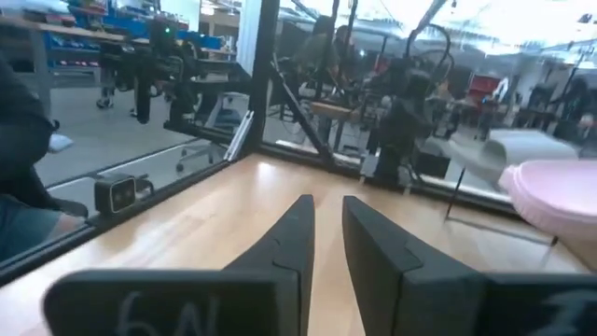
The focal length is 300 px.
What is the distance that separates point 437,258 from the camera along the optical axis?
6.5cm

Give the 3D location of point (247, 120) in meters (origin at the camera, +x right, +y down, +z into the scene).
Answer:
(-0.130, -0.118, 0.777)

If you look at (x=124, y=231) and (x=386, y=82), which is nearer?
(x=124, y=231)

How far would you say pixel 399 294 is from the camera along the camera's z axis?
0.203 ft

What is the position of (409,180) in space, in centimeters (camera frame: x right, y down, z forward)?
(27.6, 3.4, 74.5)

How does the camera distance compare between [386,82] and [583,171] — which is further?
[386,82]

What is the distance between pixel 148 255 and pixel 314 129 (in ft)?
1.652

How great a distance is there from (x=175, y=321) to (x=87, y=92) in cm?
481.6

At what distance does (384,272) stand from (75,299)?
0.058 metres

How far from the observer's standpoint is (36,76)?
3.356 m

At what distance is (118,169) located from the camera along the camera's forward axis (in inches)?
98.45

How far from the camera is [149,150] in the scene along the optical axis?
3037mm

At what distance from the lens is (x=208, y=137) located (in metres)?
0.858

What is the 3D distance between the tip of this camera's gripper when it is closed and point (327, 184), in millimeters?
589

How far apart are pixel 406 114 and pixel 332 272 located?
0.314 m

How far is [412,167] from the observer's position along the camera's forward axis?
735 mm

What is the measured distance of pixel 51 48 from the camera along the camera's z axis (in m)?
3.426

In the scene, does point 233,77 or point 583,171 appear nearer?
point 583,171

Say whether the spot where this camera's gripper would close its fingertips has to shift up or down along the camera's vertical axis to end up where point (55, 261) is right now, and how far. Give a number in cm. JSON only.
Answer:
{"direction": "down", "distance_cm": 8.6}

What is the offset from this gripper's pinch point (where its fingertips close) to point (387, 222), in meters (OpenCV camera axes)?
(0.015, -0.003, -0.024)

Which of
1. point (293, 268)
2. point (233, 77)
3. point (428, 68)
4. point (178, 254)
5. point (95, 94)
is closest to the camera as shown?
point (293, 268)

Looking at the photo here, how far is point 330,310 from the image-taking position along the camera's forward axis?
0.331 m

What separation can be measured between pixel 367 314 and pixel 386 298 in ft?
0.056

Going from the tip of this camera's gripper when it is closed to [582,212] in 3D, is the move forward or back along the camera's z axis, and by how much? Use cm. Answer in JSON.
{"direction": "forward", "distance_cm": 11.4}

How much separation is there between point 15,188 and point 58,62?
3861 millimetres

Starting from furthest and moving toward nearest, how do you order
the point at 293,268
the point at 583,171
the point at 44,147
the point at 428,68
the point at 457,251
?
the point at 44,147 → the point at 428,68 → the point at 457,251 → the point at 583,171 → the point at 293,268

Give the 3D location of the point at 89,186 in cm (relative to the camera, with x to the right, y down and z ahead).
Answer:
(-149.1, 13.9, 213.5)
